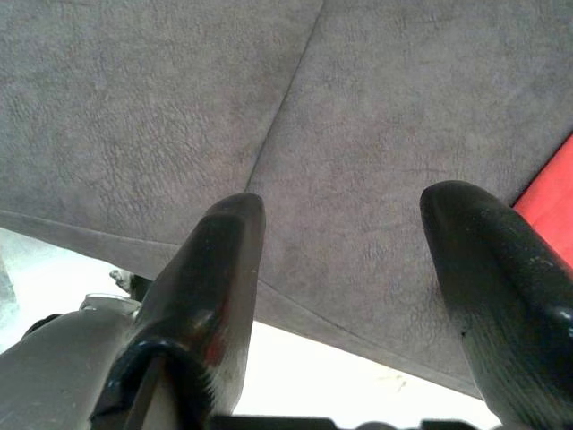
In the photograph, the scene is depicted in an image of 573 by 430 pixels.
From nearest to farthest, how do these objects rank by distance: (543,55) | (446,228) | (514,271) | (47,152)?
(514,271)
(446,228)
(47,152)
(543,55)

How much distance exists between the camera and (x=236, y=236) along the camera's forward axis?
0.230 feet

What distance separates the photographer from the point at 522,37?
242mm

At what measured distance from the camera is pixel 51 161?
8.56 inches

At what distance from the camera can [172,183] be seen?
0.233 metres

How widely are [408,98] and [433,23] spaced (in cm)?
5.2

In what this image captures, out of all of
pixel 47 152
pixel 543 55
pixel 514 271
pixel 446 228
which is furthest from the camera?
pixel 543 55

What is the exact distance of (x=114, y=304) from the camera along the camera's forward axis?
347 millimetres

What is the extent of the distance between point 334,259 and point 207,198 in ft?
0.323

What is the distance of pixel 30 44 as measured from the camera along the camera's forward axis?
0.194 meters

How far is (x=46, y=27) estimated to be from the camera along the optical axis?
0.193 meters

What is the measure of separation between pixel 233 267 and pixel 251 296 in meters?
0.017

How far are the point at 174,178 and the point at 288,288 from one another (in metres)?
0.117

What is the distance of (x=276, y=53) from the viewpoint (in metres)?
0.233

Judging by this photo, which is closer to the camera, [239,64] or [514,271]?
[514,271]

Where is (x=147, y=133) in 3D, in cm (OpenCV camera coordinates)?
(-8.4, -4.4, 21.8)

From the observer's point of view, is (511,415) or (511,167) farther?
(511,167)

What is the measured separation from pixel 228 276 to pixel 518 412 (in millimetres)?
55

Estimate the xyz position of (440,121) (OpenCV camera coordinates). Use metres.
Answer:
(0.102, -0.056, 0.239)

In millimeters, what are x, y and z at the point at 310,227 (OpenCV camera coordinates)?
(16, 15, 250)

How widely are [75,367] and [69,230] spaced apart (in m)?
0.085

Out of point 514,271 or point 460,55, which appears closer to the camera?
point 514,271

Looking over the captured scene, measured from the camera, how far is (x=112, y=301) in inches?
13.95
